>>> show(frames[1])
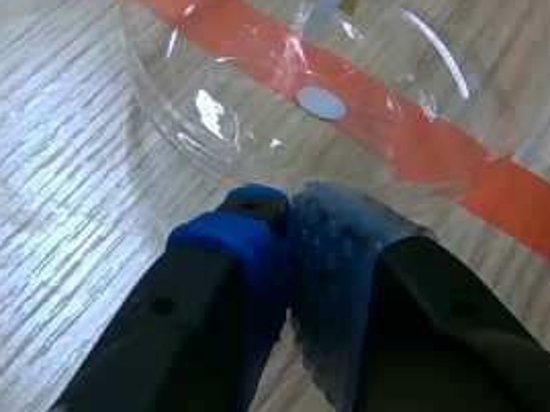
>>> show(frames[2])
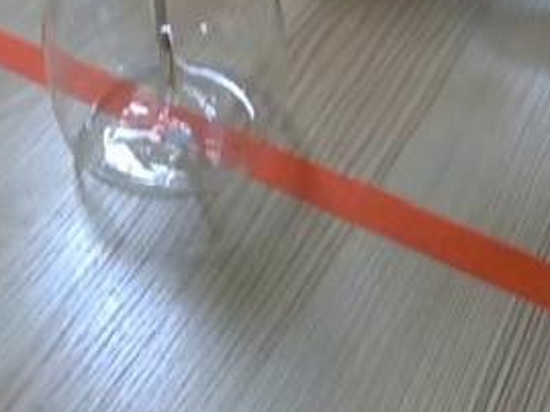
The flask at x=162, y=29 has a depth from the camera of 27.2 centimetres.
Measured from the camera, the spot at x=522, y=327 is 29.5 centimetres away.
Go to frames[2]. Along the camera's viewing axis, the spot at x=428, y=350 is 28.9 centimetres out.
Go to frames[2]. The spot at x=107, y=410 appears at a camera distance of 27.4 centimetres.
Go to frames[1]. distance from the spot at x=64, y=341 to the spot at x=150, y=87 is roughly 6.6 centimetres
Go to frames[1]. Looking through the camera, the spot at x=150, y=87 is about 18.7 centimetres away.
